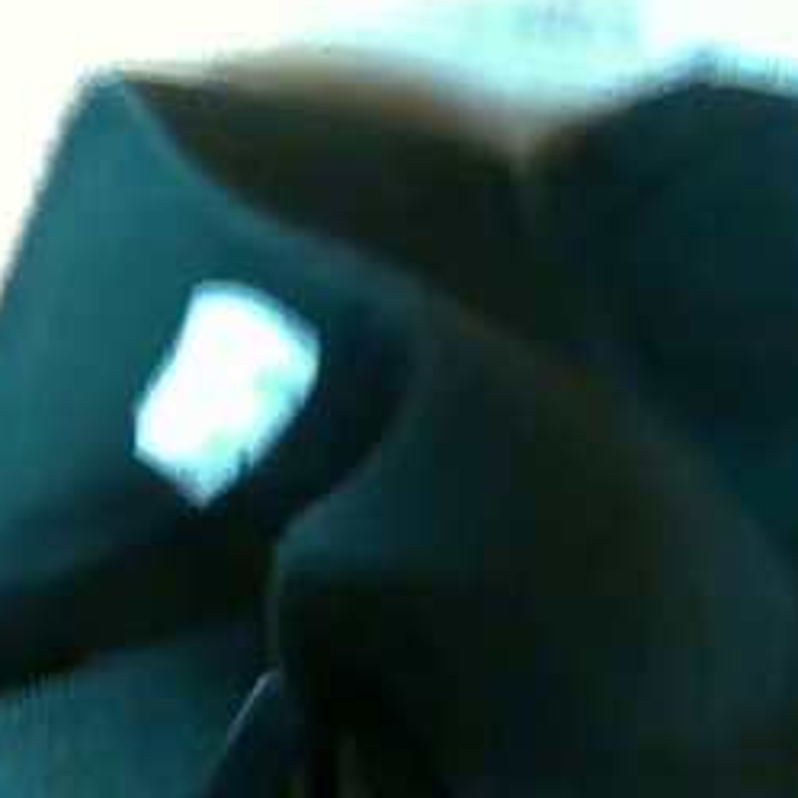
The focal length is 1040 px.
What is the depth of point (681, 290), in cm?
17.3
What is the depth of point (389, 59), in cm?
17.9
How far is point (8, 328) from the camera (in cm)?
20.6
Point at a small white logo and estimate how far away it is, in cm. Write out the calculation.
Pixel: (235, 379)
Edges: (161, 364), (287, 427)
Apparent size = √((287 - 161)² + (427 - 364)²) = 141 px
Actual size ≈ 2.7 cm
Distance = focal length · actual size / apparent size = 1040 · 2.7 / 141 = 19.9 cm
